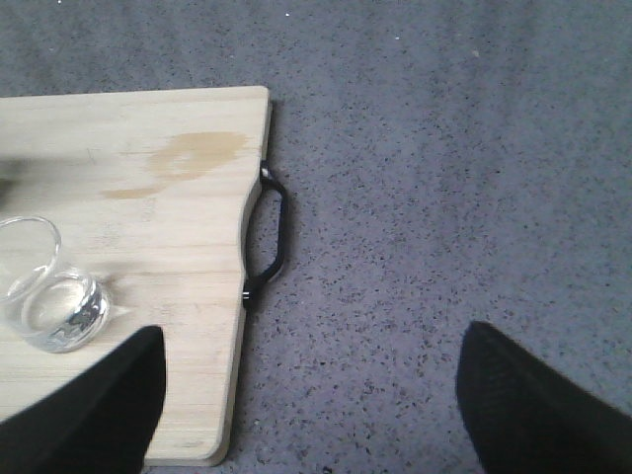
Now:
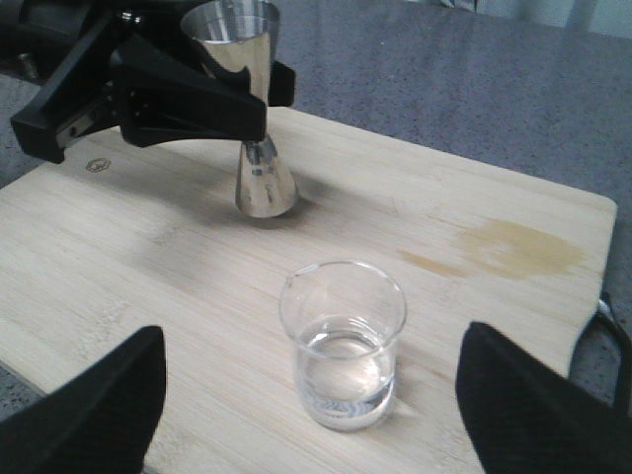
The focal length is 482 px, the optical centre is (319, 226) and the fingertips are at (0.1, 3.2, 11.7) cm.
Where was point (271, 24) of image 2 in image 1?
out of view
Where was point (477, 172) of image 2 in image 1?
[159, 100]
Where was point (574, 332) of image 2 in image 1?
[242, 199]
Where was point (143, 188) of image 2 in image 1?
out of view
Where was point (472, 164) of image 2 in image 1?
[154, 94]
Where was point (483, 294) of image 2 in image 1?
[173, 199]
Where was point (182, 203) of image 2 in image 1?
out of view
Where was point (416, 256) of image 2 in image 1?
[116, 191]
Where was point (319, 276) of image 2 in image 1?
out of view
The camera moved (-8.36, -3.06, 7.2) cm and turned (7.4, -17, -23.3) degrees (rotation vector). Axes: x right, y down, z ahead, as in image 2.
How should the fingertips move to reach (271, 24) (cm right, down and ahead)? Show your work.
Same point in image 1: out of view, so can't triangulate
Depth by eye: about 22.8 cm
Right of the camera = (x - centre x) * depth / focal length = (271 - 319) * 22.8 / 482 = -2.3 cm
Down from the camera = (y - centre y) * depth / focal length = (24 - 226) * 22.8 / 482 = -9.6 cm
Offset = (right, down, depth) - fingertips = (-2.3, -9.6, 22.8) - (0.1, 3.2, 11.7) = (-2.4, -12.8, 11.1) cm
Between the fingers? no
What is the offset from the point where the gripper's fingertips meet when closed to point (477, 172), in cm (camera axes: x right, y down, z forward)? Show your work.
Same point in image 1: (159, 100)
Lens distortion: small
Without the rotation = (159, 100) rotated by (-7.4, 17, 23.3) degrees = (352, 145)
Parallax in x = 352 - 477 = -125 px
Pixels from centre = 352 - 319 = 33 px
Depth = (focal length * move right - pixels from centre * move ahead) / parallax = (482 * (-8.36) - 33 * 7.2) / (-125) = (-4029.52 - 237.6) / (-125) = -4267.12 / (-125) = 34.1 cm
Right of the camera = (x - centre x) * depth / focal length = (477 - 319) * 34.1 / 482 = 11.2 cm
Down from the camera = (y - centre y) * depth / focal length = (172 - 226) * 34.1 / 482 = -3.8 cm
Offset = (right, down, depth) - fingertips = (11.2, -3.8, 34.1) - (0.1, 3.2, 11.7) = (11.1, -7.0, 22.4) cm
Between the fingers? no
